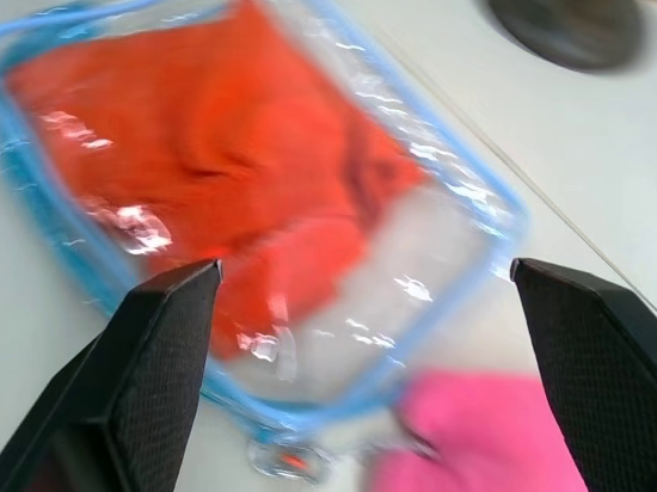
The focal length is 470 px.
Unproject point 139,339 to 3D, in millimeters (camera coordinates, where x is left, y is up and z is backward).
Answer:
(26, -13, -66)

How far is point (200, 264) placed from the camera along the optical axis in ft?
0.32

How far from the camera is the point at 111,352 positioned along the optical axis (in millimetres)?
64

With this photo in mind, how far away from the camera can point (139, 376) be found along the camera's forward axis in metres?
0.06

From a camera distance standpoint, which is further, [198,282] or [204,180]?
[204,180]

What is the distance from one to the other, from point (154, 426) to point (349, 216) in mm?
188

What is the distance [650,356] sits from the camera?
63mm

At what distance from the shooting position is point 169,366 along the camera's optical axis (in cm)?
7.3

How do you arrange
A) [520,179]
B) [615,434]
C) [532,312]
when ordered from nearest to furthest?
1. [615,434]
2. [532,312]
3. [520,179]

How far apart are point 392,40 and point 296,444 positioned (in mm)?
296

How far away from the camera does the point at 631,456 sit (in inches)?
2.59

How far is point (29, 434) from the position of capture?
57mm

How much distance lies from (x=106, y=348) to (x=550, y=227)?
302 mm

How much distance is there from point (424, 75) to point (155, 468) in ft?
1.11

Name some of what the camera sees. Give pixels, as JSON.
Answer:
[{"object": "cloth", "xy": [191, 127]}]

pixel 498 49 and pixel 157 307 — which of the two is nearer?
pixel 157 307

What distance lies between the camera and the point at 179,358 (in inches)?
3.10

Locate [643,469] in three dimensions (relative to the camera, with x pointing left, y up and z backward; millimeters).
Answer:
(-42, -30, -64)
